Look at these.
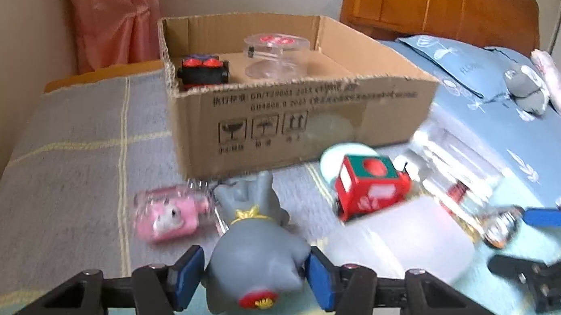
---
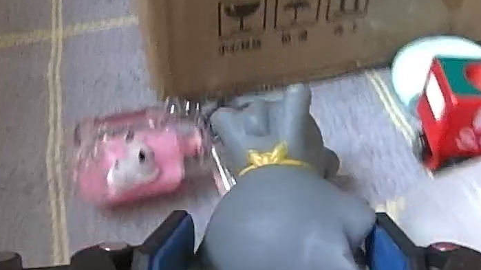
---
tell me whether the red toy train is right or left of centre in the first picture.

Right.

